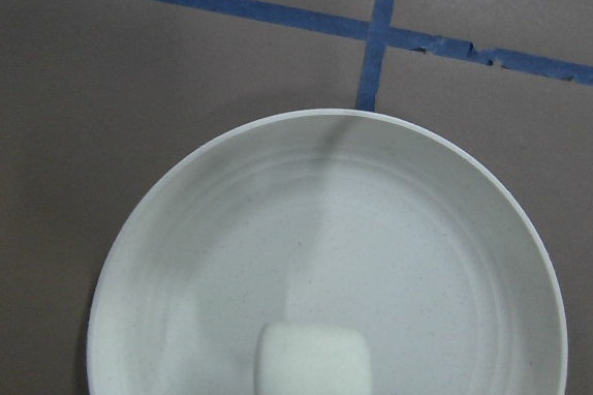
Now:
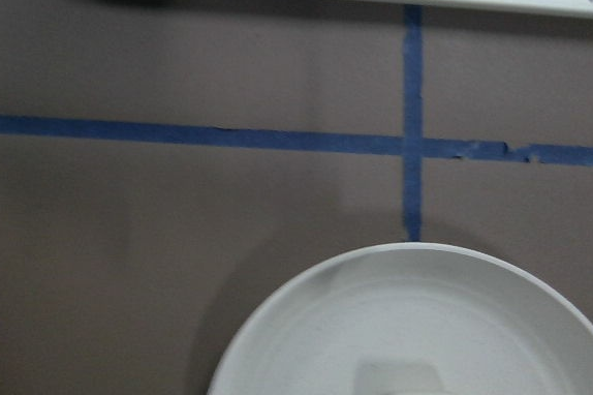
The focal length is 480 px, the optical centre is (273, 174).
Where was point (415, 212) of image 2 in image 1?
[370, 98]
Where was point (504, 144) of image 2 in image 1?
[470, 44]
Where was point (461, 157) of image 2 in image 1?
[425, 51]
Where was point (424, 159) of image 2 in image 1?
[387, 48]
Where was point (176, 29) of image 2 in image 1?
out of view
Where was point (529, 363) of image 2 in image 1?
[464, 262]
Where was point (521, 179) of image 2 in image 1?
[482, 81]
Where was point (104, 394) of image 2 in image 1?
[23, 240]
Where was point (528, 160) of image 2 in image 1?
[491, 63]
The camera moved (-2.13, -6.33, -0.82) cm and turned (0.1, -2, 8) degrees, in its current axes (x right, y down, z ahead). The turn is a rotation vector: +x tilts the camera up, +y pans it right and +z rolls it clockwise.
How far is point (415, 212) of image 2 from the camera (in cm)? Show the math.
Match in image 1: (370, 98)
Lens distortion: small
Without the rotation = (370, 98) rotated by (-0.1, 2, -8) degrees = (376, 84)
Parallax in y = 84 - 212 = -128 px
Pixels from centre = 84 - 174 = -90 px
Depth = (focal length × move down - pixels from centre × move ahead) / parallax = (480 × (-6.33) - (-90) × (-0.82)) / (-128) = (-3038.4 - 73.8) / (-128) = -3112.2 / (-128) = 24.3 cm
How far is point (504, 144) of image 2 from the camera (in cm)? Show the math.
Match in image 1: (470, 44)
Lens distortion: small
Without the rotation = (470, 44) rotated by (-0.1, 2, -8) degrees = (469, 15)
Parallax in y = 15 - 144 = -129 px
Pixels from centre = 15 - 174 = -159 px
Depth = (focal length × move down - pixels from centre × move ahead) / parallax = (480 × (-6.33) - (-159) × (-0.82)) / (-129) = (-3038.4 - 130.38) / (-129) = -3168.78 / (-129) = 24.6 cm
